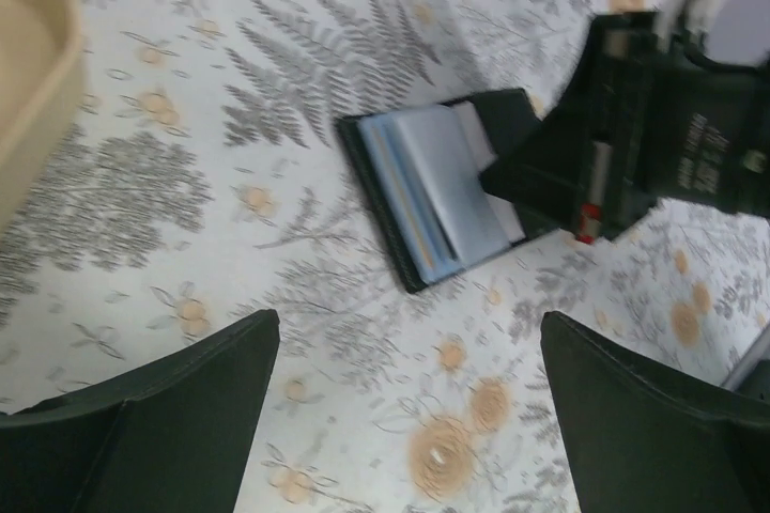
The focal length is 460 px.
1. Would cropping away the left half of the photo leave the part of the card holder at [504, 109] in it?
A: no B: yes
B
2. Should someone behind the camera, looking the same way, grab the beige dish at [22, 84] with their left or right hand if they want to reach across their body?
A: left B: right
B
